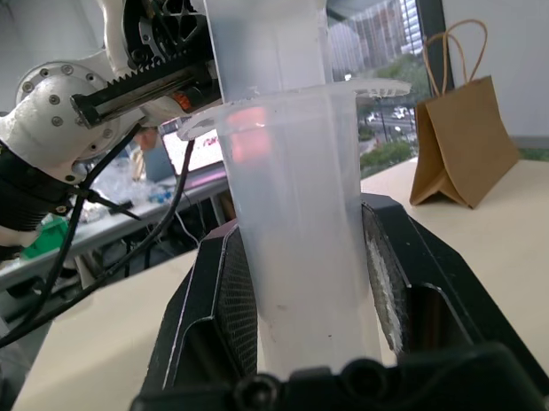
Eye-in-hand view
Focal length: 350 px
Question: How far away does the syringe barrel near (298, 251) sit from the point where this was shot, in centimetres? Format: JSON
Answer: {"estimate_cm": 8.3}

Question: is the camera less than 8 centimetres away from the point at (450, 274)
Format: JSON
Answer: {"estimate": true}

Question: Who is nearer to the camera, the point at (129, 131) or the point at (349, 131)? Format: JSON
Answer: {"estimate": "point at (349, 131)"}

